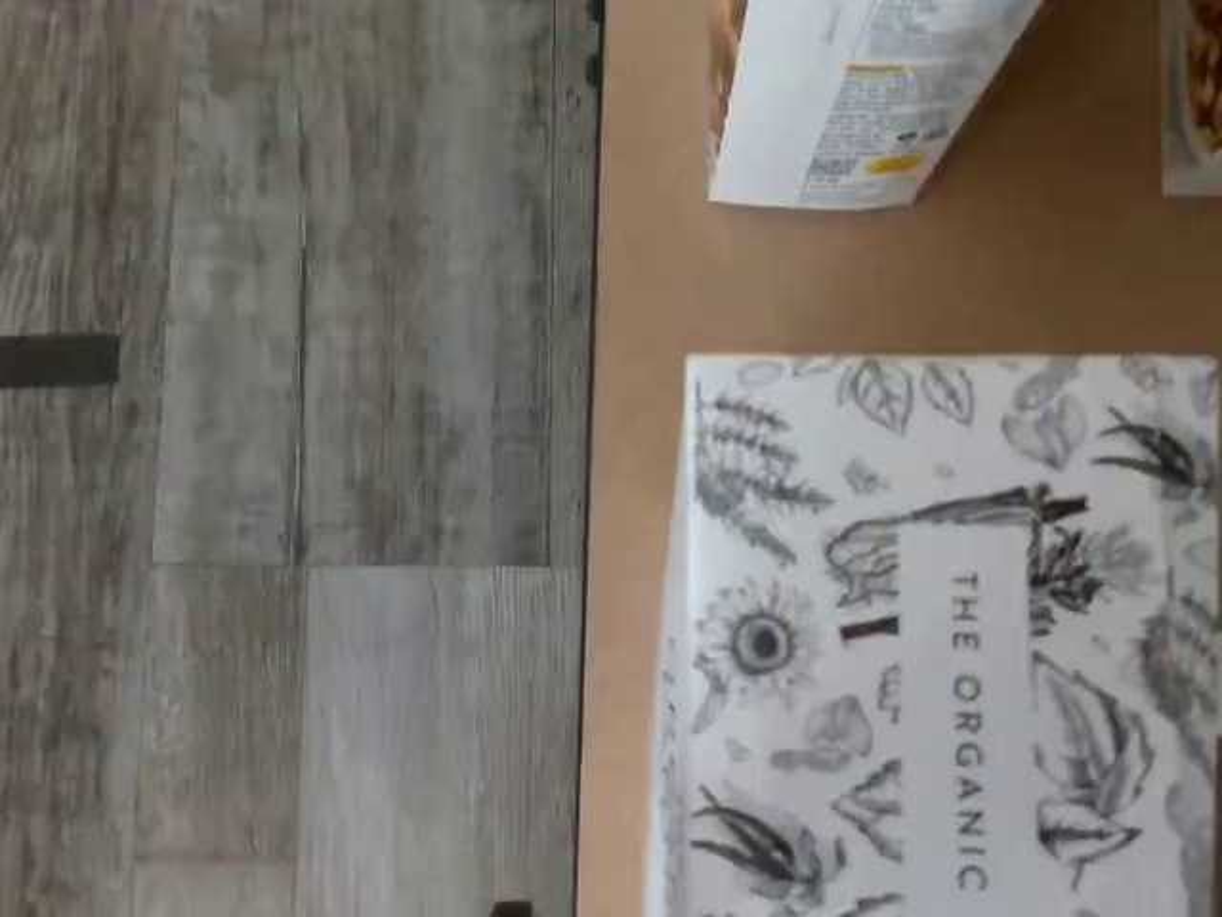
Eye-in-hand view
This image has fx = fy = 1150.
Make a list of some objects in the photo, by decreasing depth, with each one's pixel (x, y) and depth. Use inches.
1. white food package: [816, 104], 10.2 in
2. white patterned box: [938, 633], 5.2 in

